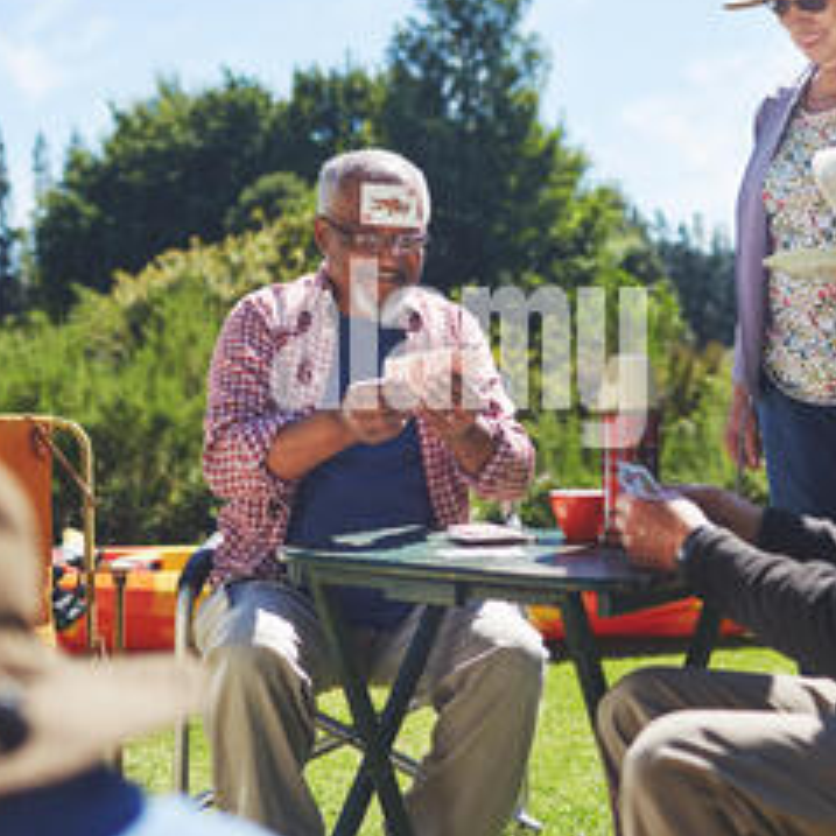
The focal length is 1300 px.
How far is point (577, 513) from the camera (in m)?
2.81
